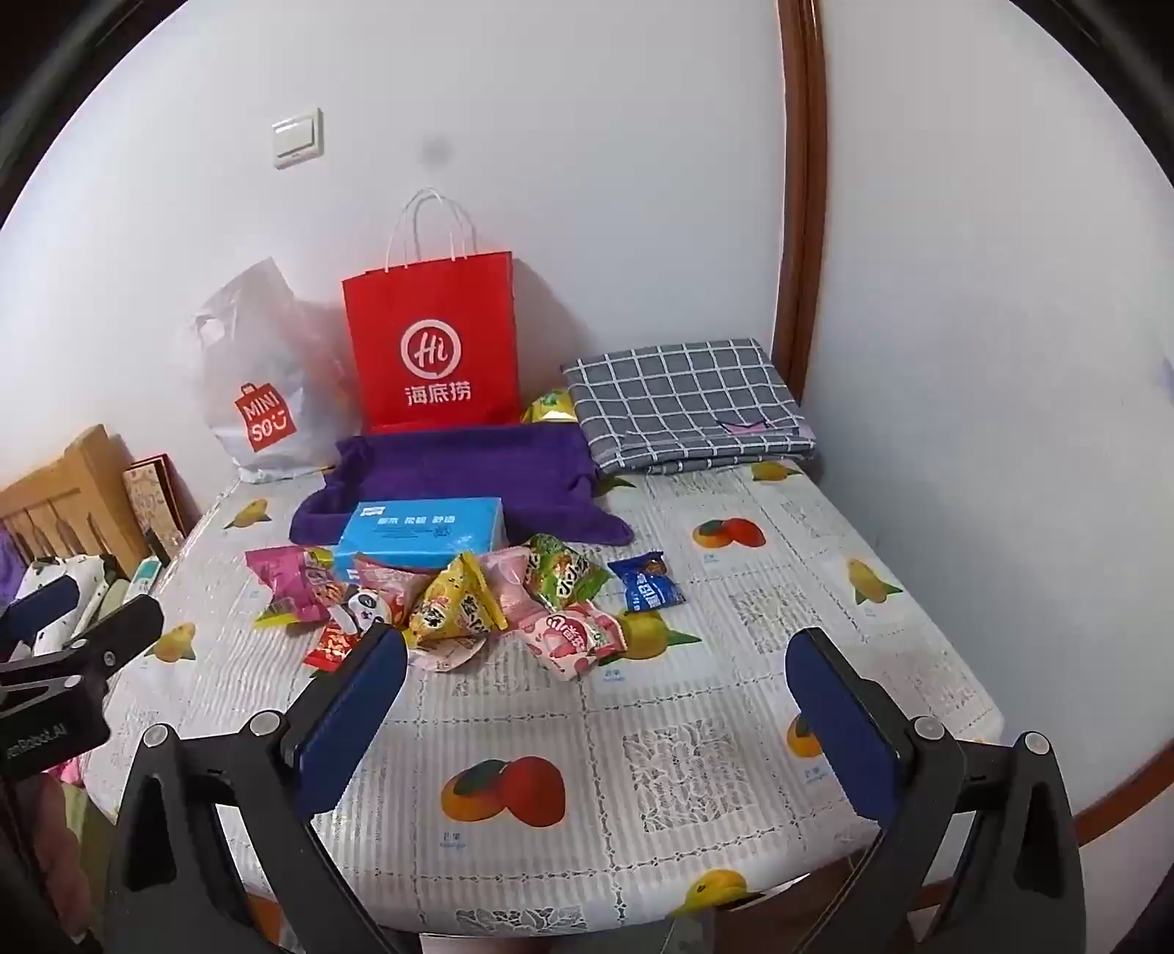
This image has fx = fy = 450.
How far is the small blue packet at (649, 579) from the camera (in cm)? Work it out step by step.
Physical size ~ 4.1 cm
Edges: (625, 591), (666, 572)
Apparent size = sqrt((666 - 625)**2 + (591 - 572)**2) = 45 px
Distance from the camera = focal length * physical size / apparent size = 450 * 4.1 / 45 = 41.0 cm
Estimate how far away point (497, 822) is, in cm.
23.0
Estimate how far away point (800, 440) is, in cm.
61.1
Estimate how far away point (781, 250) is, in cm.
64.3
